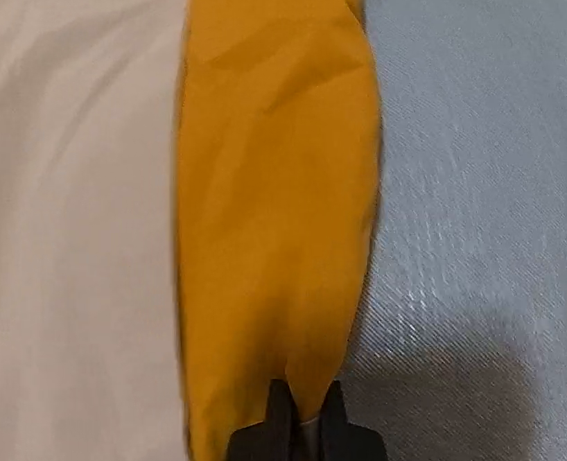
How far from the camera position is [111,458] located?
127mm

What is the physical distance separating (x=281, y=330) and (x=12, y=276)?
111 mm

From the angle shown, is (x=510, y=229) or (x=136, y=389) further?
(x=510, y=229)

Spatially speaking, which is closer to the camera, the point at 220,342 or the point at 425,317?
the point at 220,342

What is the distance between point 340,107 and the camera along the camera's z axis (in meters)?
0.143

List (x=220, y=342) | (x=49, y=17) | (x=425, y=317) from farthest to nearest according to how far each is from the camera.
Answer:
(x=49, y=17), (x=425, y=317), (x=220, y=342)

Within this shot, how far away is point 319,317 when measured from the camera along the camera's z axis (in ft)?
0.398

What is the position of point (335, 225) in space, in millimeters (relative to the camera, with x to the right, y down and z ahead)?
(16, -2, 130)

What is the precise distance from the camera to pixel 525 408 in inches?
5.08

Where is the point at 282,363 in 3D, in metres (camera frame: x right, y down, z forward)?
(0.000, 0.038, 0.117)

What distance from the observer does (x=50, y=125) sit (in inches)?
6.27

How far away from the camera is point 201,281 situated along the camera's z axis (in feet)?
0.428

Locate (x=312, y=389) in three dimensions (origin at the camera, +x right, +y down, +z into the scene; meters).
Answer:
(0.008, 0.044, 0.114)

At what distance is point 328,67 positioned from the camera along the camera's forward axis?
0.147 meters

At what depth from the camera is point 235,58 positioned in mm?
149

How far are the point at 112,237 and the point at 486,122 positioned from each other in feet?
0.517

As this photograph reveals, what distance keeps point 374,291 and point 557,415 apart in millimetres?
89

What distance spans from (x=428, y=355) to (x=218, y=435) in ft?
0.245

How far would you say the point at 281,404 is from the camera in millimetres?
102

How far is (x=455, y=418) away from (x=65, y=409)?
14.0 centimetres

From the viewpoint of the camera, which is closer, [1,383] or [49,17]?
[1,383]

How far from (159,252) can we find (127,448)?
7.0cm

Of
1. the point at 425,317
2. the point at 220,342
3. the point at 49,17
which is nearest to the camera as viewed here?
the point at 220,342
